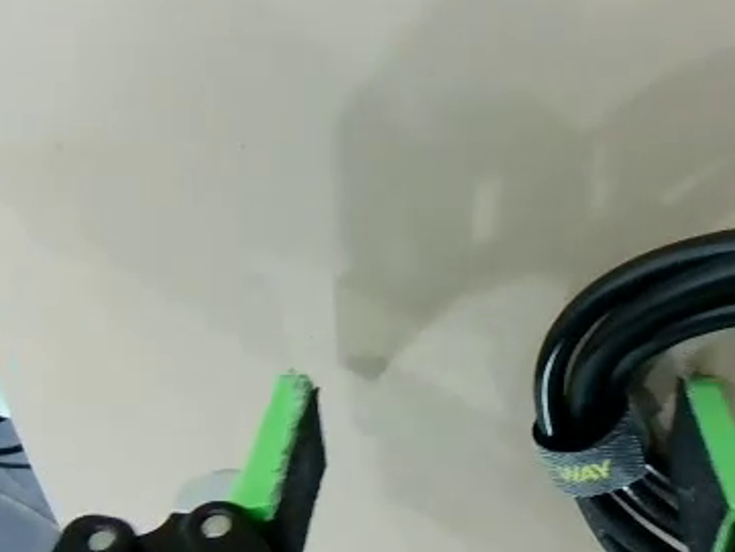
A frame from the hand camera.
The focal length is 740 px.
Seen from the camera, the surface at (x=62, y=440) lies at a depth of 22 cm.
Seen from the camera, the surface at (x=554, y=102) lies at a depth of 13 cm.
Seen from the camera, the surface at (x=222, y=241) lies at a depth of 16 cm.
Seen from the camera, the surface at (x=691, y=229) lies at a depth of 13 cm.
